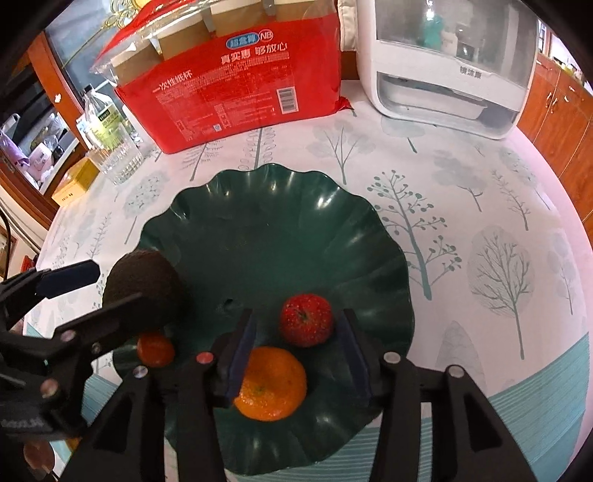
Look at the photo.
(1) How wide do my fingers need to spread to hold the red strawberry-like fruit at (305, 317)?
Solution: roughly 3.1 centimeters
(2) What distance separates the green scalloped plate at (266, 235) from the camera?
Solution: About 18.0 centimeters.
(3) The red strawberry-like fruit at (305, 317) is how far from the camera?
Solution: The red strawberry-like fruit at (305, 317) sits about 12.5 centimeters away.
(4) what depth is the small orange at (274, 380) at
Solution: That's 10.3 centimeters.
